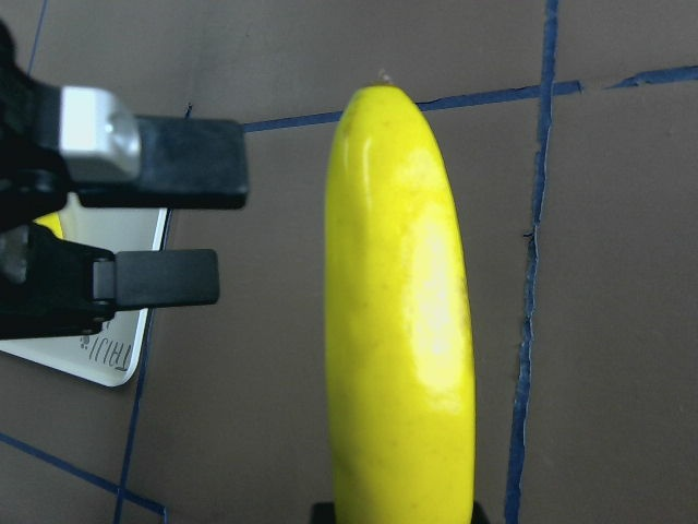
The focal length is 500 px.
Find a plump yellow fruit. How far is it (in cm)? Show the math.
Pixel: (398, 341)
Endpoints: (325, 306), (467, 303)
Size in the image = √((467 − 325)² + (306 − 303)²) = 142 px
True size ≈ 3.3 cm
Depth = focal length × true size ÷ size in the image = 500 × 3.3 ÷ 142 = 11.6 cm
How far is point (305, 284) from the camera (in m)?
0.46
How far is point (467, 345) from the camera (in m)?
0.12
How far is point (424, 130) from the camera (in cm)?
12.6
